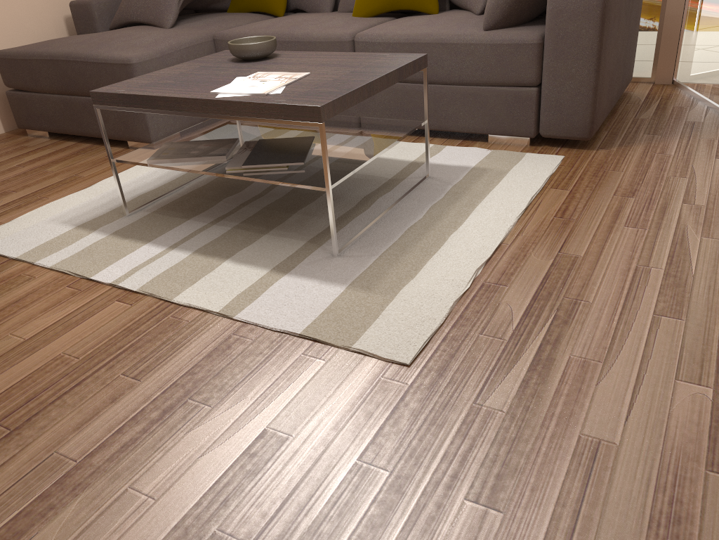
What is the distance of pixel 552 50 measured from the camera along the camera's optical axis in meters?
2.91

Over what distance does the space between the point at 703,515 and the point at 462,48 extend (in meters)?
2.46

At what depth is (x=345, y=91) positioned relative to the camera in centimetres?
216

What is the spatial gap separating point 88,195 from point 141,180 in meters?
0.27

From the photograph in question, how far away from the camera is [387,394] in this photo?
1606 mm

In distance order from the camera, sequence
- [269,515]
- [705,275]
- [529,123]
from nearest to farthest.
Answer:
[269,515], [705,275], [529,123]

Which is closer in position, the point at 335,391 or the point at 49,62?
the point at 335,391

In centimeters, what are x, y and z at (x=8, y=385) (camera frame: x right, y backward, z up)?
(-100, -177, -33)

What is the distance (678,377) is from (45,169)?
332 centimetres

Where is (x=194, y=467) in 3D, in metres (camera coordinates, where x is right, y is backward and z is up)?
(-0.38, -1.44, -0.45)

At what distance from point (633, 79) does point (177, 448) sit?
388 cm

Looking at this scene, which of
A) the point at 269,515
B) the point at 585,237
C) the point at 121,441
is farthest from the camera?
the point at 585,237

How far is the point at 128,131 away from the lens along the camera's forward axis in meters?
3.63

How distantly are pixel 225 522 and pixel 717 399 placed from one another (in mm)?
1176

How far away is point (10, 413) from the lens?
5.44ft

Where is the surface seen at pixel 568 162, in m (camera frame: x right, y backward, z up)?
(0.99, -2.95, 0.51)

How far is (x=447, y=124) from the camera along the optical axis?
3332 millimetres

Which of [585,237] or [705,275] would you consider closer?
[705,275]

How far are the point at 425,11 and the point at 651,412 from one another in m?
2.88

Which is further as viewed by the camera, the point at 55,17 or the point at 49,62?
the point at 55,17

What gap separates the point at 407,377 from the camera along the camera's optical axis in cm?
166

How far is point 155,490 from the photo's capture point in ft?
4.54

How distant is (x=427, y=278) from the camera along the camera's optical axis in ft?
6.89
